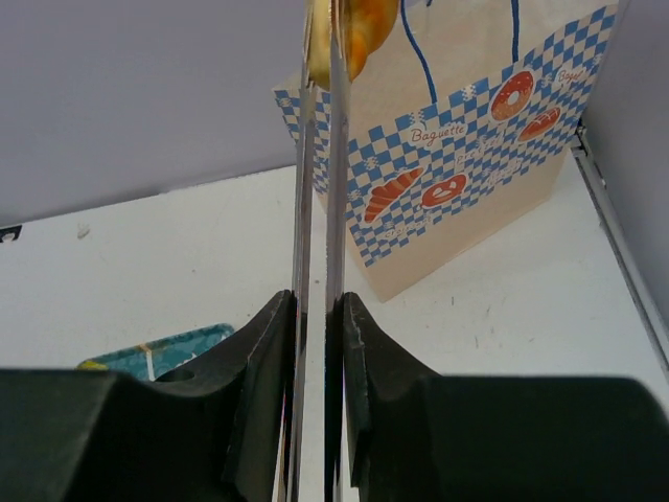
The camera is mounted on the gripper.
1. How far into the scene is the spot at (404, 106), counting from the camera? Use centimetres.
approx. 34.5 centimetres
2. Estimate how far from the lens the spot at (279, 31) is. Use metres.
approx. 0.507 metres
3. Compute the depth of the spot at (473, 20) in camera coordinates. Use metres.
approx. 0.370 metres
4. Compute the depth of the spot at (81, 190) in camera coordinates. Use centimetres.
approx. 73.7 centimetres
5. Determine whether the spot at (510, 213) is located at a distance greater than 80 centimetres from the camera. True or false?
false
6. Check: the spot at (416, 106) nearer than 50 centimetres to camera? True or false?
true
